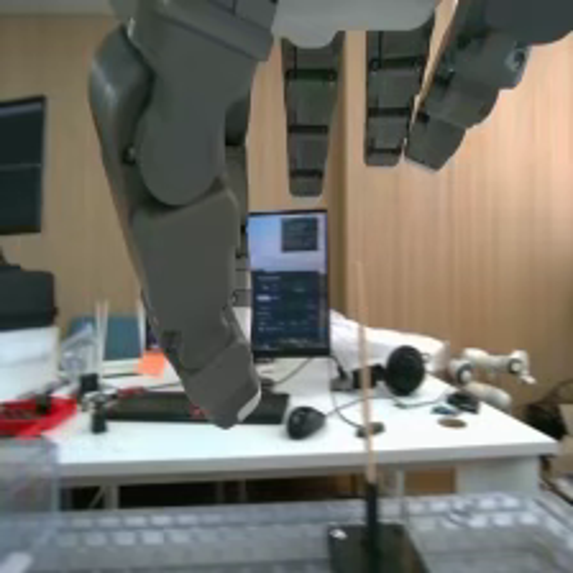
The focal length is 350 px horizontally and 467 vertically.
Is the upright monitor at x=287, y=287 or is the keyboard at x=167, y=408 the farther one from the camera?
The upright monitor
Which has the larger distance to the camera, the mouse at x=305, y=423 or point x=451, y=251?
Point x=451, y=251
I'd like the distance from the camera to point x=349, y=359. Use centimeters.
Approx. 102.9cm
